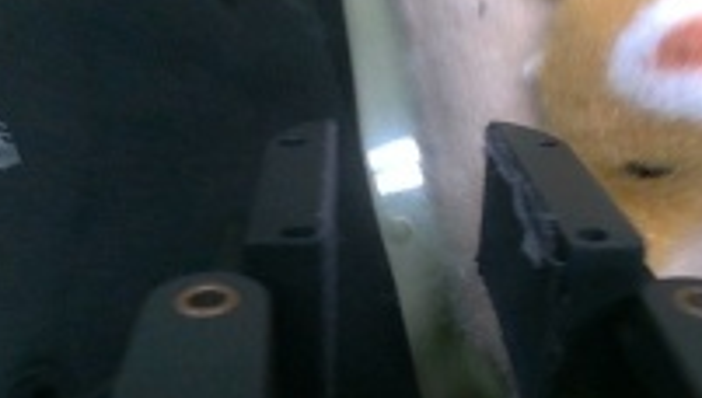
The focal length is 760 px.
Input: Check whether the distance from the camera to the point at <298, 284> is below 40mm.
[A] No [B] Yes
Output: A
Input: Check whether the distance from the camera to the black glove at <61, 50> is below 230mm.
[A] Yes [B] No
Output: A
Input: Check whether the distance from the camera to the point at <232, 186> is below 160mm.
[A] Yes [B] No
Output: A
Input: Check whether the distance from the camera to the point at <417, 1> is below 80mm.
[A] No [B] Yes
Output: A
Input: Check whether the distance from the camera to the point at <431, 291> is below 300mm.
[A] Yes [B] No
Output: A
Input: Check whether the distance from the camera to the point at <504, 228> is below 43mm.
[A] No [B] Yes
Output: A
